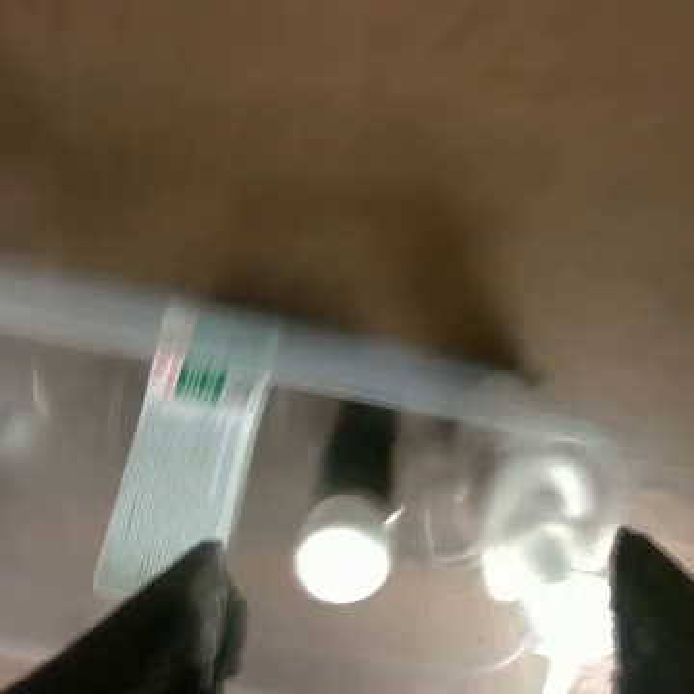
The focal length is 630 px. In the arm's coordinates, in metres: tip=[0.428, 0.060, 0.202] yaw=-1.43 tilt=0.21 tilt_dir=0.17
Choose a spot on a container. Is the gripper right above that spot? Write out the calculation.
Container: at (51, 427)
Where the gripper would land: (400, 324)
Offset right in the picture ~ -0.178 m
Offset up in the picture ~ -0.056 m
Picture right, in the arm's axes = (cos(yaw), sin(yaw)) = (cos(-1.43), sin(-1.43)) = (0.140, -0.990)
Picture up, in the arm's axes = (-sin(yaw), cos(yaw)) = (0.990, 0.140)
Move = offset right * picture right + offset up * picture up = -0.178 * (0.140, -0.990) + (-0.056) * (0.990, 0.140) = (-0.080, 0.168) m
New position = tip + move = (0.428, 0.060) + (-0.080, 0.168) = (0.348, 0.228) m
Distance to move = sqrt((-0.080)**2 + 0.168**2) = 0.186 m
Lined up (within 0.02 m)? 0.186 >= 0.02, so no
